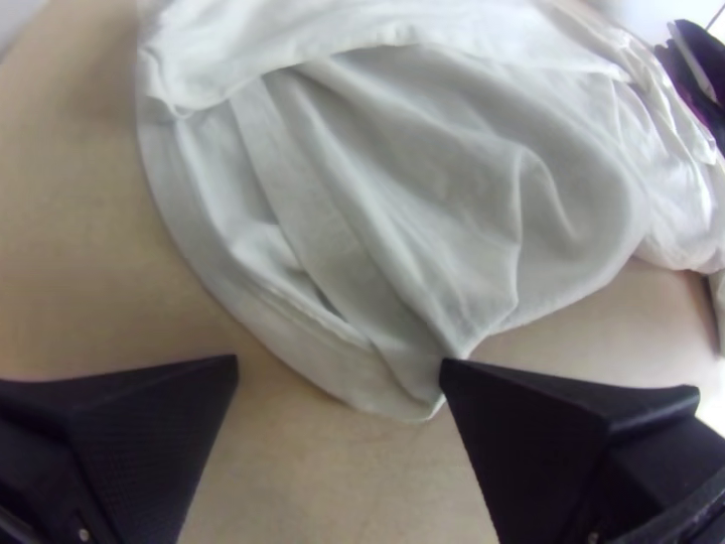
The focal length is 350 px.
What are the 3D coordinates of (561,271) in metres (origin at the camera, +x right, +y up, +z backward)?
(0.089, 0.001, -0.137)

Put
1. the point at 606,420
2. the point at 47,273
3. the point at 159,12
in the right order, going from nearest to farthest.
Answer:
the point at 606,420 → the point at 47,273 → the point at 159,12

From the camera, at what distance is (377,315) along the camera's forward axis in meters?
0.122

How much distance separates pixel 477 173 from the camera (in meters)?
0.142

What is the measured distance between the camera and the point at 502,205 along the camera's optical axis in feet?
0.456

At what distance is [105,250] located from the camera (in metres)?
0.117

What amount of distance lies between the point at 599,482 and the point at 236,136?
0.571 ft

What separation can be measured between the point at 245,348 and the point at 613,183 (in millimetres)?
187

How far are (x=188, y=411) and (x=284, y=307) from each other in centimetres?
5.5

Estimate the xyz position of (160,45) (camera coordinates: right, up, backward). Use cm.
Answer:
(-8.8, 10.3, -11.1)

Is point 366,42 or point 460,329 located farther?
point 366,42

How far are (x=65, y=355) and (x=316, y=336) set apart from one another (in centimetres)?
10.6

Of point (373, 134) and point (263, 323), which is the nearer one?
point (263, 323)

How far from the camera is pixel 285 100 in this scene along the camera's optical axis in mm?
156

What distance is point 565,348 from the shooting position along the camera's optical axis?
141 mm

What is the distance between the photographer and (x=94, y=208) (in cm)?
12.2

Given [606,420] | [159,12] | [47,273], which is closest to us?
[606,420]

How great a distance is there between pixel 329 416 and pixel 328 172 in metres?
0.095

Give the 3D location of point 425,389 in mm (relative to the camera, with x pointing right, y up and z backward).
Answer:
(23, -42, -118)

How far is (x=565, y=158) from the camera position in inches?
5.89

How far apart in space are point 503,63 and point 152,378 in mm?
253

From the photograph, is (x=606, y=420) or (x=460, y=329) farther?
(x=460, y=329)

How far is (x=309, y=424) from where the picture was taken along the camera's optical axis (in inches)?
4.44
